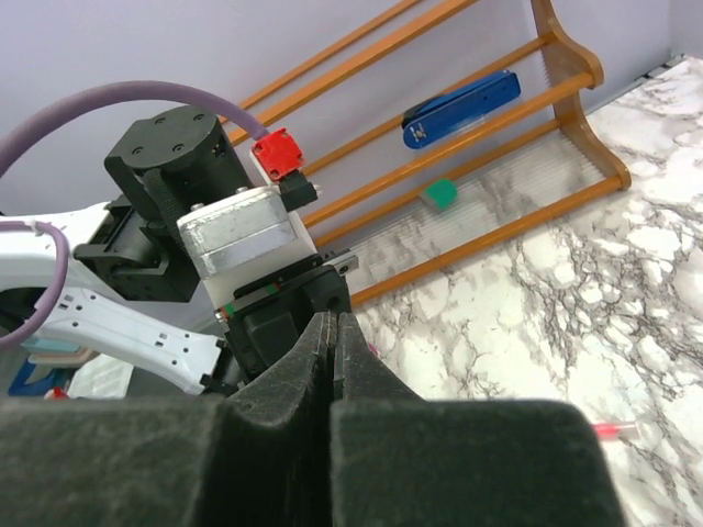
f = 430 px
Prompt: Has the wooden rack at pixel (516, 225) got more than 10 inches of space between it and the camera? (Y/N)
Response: Y.

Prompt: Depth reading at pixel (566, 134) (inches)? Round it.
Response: Maybe 26 inches.

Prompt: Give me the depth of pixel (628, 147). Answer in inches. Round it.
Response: About 24 inches from the camera.

